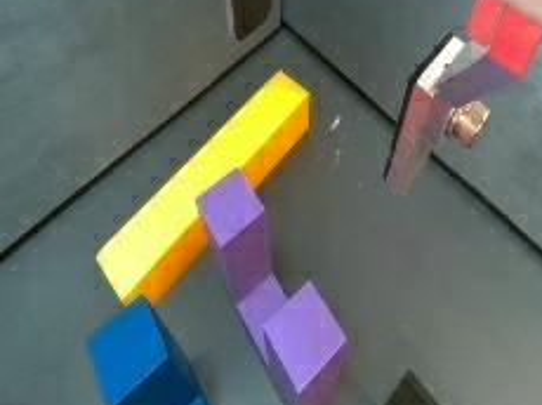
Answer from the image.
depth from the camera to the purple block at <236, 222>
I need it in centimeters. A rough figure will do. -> Around 21 centimeters.
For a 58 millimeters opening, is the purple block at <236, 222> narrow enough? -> Yes
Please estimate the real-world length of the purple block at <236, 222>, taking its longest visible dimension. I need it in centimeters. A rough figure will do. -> Roughly 7 centimeters.
